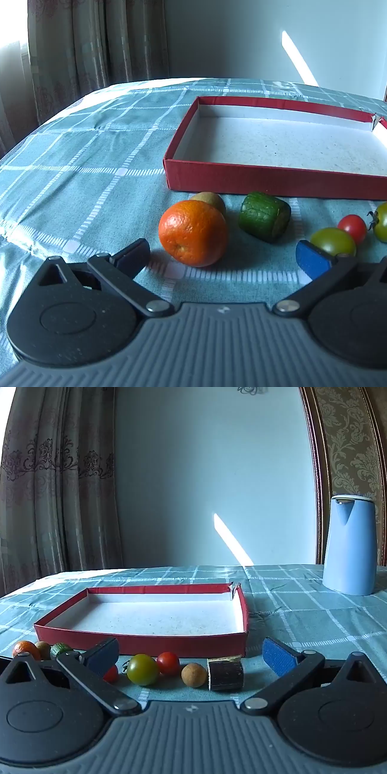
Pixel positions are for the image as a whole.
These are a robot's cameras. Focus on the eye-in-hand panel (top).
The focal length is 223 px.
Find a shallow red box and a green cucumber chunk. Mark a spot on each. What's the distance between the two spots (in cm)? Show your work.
Shallow red box: at (301, 182), depth ≈ 18.1 cm
Green cucumber chunk: at (264, 216), depth ≈ 14.8 cm
Difference in the image plane ≈ 4.5 cm
Depth difference = 18.1 − 14.8 = 3.3 cm
Straight-line distance = √(difference in the image plane² + depth difference²) = √(4.5² + 3.3²) = 5.6 cm
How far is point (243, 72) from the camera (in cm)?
107.7
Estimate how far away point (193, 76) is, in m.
1.171
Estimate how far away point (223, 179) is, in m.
0.184
